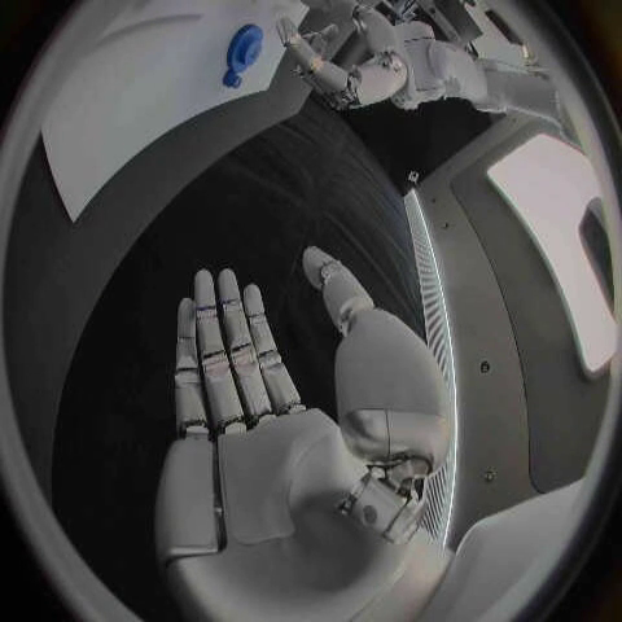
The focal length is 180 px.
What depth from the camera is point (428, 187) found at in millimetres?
2168

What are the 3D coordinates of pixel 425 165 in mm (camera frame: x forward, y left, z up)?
(2104, -1978, 1931)

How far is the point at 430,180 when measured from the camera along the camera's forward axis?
2142mm

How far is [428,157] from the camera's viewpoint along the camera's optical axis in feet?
6.507

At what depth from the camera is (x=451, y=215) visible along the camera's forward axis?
1.646 meters

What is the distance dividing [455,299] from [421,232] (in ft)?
3.576

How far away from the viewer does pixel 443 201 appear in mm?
1816

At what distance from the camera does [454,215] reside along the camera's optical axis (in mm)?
1612

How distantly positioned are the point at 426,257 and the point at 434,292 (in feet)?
1.569

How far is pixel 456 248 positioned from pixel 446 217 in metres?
0.493

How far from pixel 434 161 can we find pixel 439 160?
95mm

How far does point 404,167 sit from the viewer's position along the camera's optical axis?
7.544 feet

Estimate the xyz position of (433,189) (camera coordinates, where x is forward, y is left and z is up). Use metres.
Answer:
(2.054, -1.992, 1.516)

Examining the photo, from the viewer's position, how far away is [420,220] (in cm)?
216.9

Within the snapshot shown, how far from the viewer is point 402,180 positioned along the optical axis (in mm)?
2503

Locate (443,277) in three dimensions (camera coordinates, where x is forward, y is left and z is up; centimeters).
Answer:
(156.9, -152.5, 28.9)
